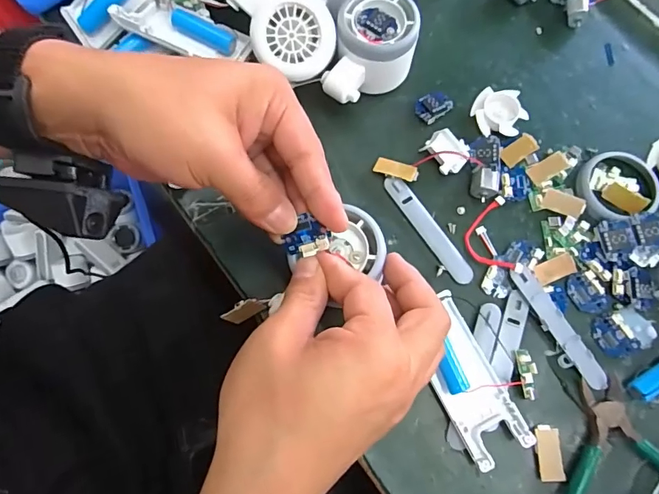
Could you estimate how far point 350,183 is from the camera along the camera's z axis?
339 mm

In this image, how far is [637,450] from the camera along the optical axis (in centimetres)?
28.5

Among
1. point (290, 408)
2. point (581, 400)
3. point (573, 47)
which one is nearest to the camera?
point (290, 408)

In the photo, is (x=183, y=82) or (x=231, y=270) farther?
(x=231, y=270)

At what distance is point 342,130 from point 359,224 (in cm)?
11.6

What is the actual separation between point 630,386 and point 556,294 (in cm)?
7.2

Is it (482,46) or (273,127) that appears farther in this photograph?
(482,46)

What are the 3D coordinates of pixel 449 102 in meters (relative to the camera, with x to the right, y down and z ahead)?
(0.095, -0.114, 0.352)

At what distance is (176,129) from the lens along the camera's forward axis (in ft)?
0.705

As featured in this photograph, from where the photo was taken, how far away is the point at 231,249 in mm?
324

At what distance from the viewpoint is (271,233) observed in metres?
0.257

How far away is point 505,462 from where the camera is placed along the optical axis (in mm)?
281

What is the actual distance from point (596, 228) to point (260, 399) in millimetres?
264

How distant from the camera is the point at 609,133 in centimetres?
34.8

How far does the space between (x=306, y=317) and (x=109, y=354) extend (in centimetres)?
32.1

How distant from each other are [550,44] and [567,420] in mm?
298

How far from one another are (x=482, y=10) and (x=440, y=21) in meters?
0.041

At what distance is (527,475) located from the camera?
0.277m

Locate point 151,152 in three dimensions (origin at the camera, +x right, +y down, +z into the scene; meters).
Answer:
(-0.085, -0.045, 0.218)

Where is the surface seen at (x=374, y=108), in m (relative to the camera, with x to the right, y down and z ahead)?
(0.036, -0.111, 0.358)

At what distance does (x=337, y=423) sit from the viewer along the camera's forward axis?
0.194 metres

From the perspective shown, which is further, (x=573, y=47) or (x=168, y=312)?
(x=168, y=312)

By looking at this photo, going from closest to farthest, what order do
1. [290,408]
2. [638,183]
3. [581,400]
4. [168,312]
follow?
[290,408], [581,400], [638,183], [168,312]
